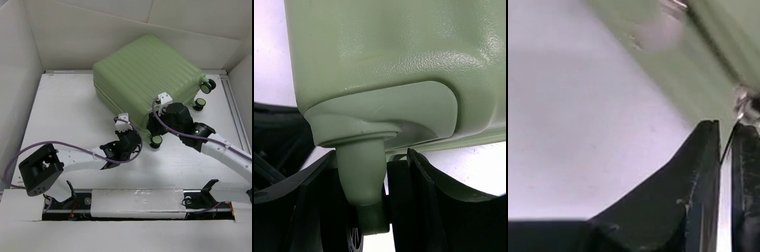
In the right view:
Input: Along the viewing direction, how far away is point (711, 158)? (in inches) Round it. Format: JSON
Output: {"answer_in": 5}
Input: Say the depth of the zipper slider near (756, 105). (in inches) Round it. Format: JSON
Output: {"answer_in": 6}
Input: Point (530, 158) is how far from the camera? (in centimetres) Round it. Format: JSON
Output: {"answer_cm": 24}
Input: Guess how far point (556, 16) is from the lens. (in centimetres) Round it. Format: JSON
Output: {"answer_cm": 26}
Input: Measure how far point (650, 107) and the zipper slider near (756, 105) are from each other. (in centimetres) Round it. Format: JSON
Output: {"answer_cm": 11}
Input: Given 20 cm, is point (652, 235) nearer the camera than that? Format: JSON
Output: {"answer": true}
